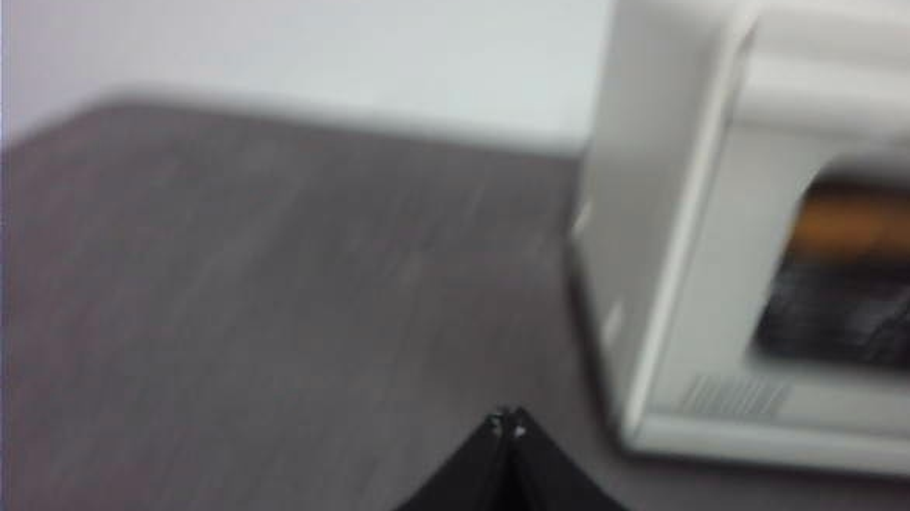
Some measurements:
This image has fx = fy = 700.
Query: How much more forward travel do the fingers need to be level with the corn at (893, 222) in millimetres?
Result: 124 millimetres
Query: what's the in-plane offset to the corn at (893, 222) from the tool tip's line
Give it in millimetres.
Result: 127 millimetres to the right; 9 millimetres up
